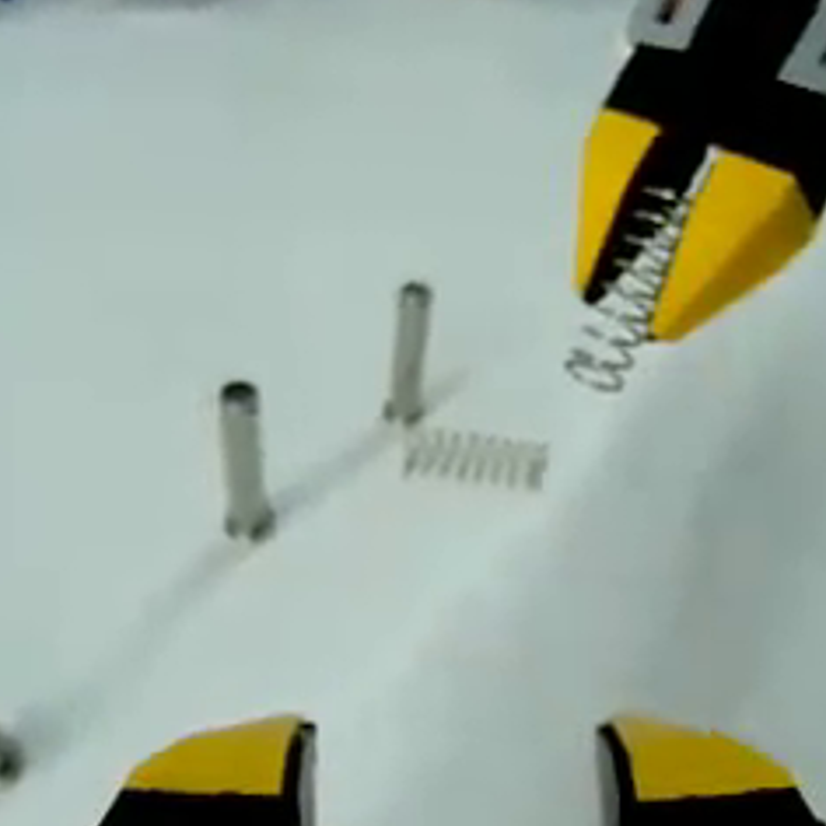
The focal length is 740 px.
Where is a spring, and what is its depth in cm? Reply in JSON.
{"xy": [467, 456], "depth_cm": 27.5}
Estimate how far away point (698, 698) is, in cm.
20.4
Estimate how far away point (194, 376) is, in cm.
29.3
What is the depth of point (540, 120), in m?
0.601
